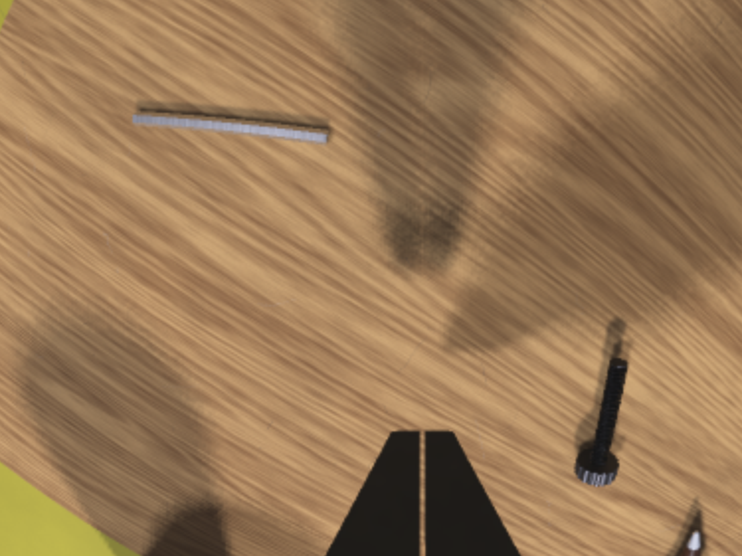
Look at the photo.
(1) Please say if the driver bit near (232, 127) is on the left or right of the tool.
Solution: left
(2) Give the horizontal offset in the image from the fingertips to the bolt near (598, 458). Give it in millimeters. Leave out the unit. Count right as positive.
Solution: 55
(3) What planar move lines the claw up with the spot at pixel (406, 327), no forward motion (millimeters)? Leave out the unit. Positive means right and down.
Solution: (-4, -15)
(4) how far left-right is the spot at pixel (555, 321) relative to the hand
Give it in millimeters. Leave out the unit. Use signs: + is right.
Solution: 38
(5) Along the approach vector, what's the offset from the TCP to the driver bit near (232, 127) (millimeters)? Leave out the unit.
Solution: 28
